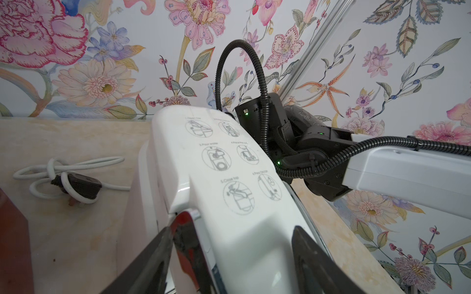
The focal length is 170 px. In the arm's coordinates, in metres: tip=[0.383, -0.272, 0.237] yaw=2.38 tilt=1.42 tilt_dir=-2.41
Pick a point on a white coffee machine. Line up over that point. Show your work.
White coffee machine: at (219, 177)
Spot straight below the gripper: (233, 236)
Error right in the image ≈ -0.016 m
Error up in the image ≈ 0.028 m
Image right, in the arm's axes = (cos(yaw), sin(yaw)) = (cos(2.38), sin(2.38)) = (-0.724, 0.690)
Image up, in the arm's axes = (-sin(yaw), cos(yaw)) = (-0.690, -0.724)
Move = error right · image right + error up · image up = -0.016 · (-0.724, 0.690) + 0.028 · (-0.690, -0.724) = (-0.008, -0.031) m
Target = tip + move = (0.383, -0.272) + (-0.008, -0.031) = (0.375, -0.303) m
Distance to move = √((-0.008)² + (-0.031)²) = 0.032 m
Lined up already (within 0.02 m)? 0.032 ≥ 0.02, so no
